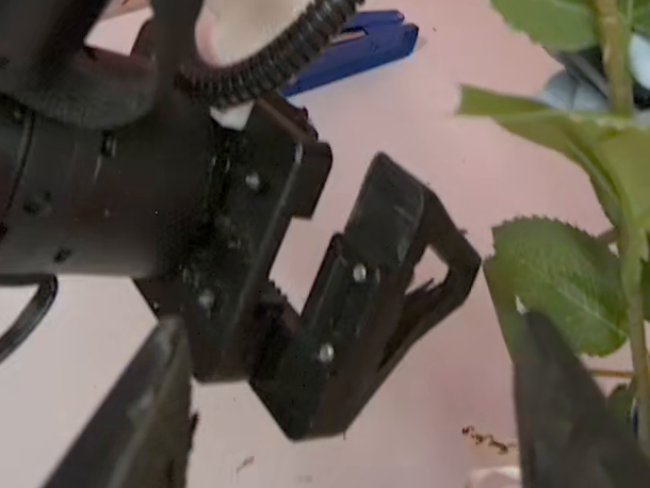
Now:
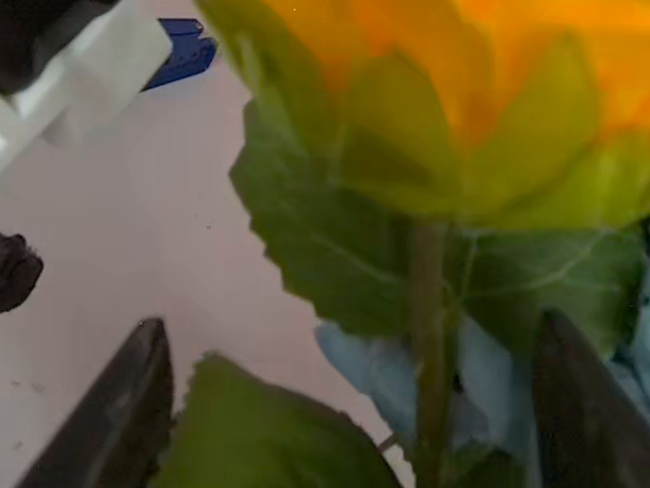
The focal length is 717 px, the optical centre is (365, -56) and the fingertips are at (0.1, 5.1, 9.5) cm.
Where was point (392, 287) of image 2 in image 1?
[579, 13]
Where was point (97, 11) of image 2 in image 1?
out of view
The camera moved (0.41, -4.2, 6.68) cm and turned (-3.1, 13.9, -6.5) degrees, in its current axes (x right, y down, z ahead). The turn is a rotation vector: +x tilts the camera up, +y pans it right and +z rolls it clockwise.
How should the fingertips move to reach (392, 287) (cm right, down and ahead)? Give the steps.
Same point in image 1: (579, 13)
Lens distortion: small
Without the rotation = (579, 13) rotated by (3.1, -13.9, 6.5) degrees = (392, -15)
Parallax in y = -15 - 287 = -302 px
Pixels from centre = -15 - (-56) = 41 px
Depth = (focal length · move down - pixels from centre · move ahead) / parallax = (717 · (-4.2) - 41 · 6.68) / (-302) = (-3011.4 - 273.88) / (-302) = -3285.28 / (-302) = 10.9 cm
Right of the camera ≈ 0.4 cm
Down from the camera ≈ 4.9 cm
Offset = (right, down, depth) - fingertips = (0.4, 4.9, 10.9) - (0.1, 5.1, 9.5) = (0.3, -0.2, 1.4) cm
Would the fingertips close on that exact spot? maybe
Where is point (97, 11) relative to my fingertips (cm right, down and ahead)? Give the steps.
Same point in image 1: out of view, so can't triangulate
Depth ≈ 14.1 cm
Right of the camera = (x - centre x) · depth / focal length = (97 - 365) · 14.1 / 717 = -5.3 cm
Down from the camera = (y - centre y) · depth / focal length = (11 - (-56)) · 14.1 / 717 = 1.3 cm
Offset = (right, down, depth) - fingertips = (-5.3, 1.3, 14.1) - (0.1, 5.1, 9.5) = (-5.4, -3.8, 4.6) cm
Would the fingertips close on that exact spot? no
